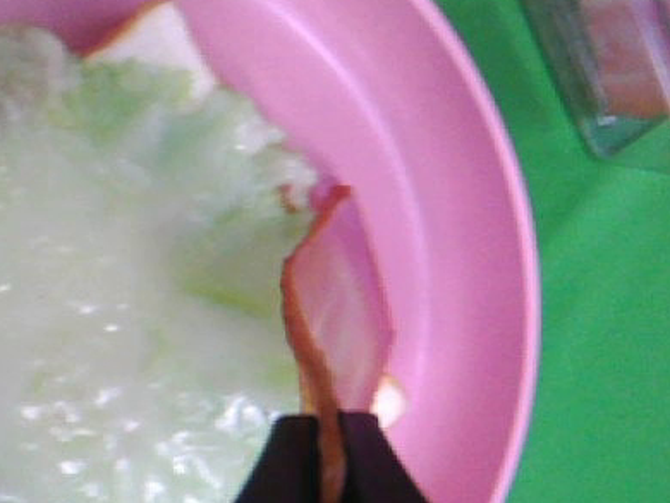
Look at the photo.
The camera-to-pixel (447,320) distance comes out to 21.8 centimeters.
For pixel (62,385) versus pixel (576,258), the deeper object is pixel (576,258).
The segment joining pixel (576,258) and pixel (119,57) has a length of 14.5 centimeters.
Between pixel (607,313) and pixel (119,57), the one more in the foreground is pixel (119,57).
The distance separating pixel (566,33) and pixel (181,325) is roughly 13.8 centimeters.
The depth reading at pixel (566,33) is 23.7 centimeters.
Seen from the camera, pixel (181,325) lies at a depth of 17.3 centimeters.
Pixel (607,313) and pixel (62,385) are 16.3 centimeters apart.
